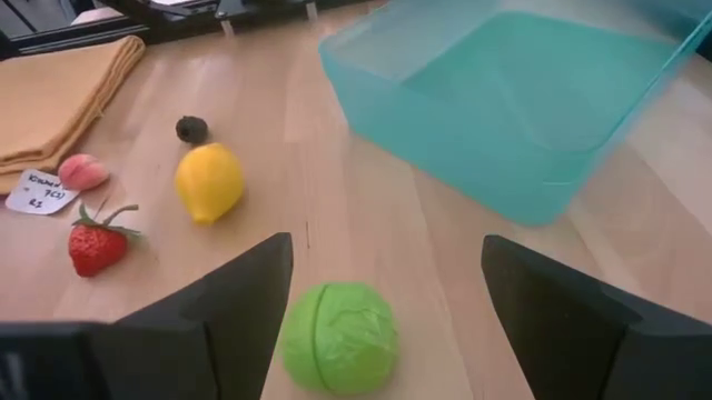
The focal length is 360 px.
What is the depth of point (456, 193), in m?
0.236
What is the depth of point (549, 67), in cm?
30.5
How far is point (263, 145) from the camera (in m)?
0.300
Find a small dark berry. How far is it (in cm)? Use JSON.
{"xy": [191, 127], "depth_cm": 30.3}
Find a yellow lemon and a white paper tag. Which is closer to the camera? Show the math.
Yellow lemon: pixel (208, 172), depth ~ 23.2 cm
White paper tag: pixel (38, 196), depth ~ 29.2 cm
Comparison: 23.2 < 29.2
Answer: yellow lemon
